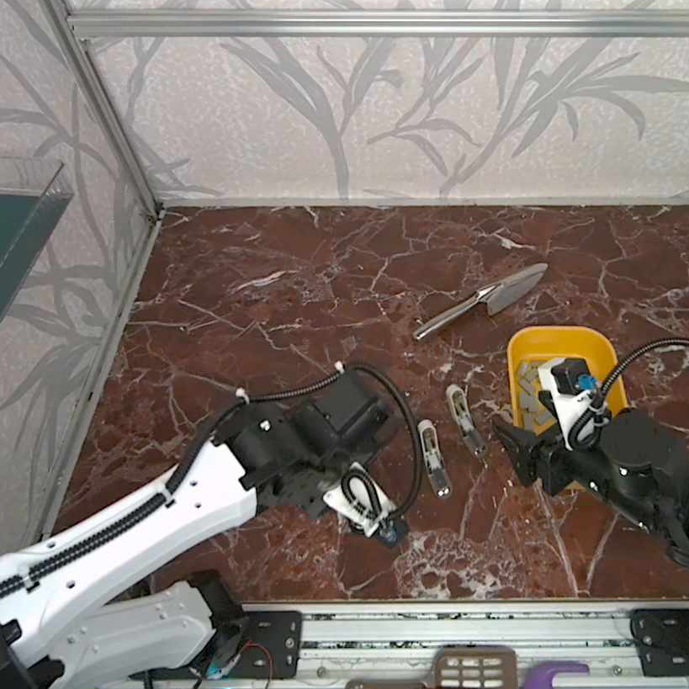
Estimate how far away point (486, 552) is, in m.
0.831
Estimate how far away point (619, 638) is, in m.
0.776
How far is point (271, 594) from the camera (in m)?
0.797
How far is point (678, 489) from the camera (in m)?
0.562
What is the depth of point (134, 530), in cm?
45.6
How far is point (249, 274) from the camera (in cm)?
113.1
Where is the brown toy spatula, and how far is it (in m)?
(478, 669), 0.743 m
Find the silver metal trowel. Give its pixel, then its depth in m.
(500, 294), 1.086 m
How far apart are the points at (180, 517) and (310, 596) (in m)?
0.403
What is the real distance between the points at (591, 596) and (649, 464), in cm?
35.3
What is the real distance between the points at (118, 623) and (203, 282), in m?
0.653
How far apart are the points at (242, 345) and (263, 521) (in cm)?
29.5
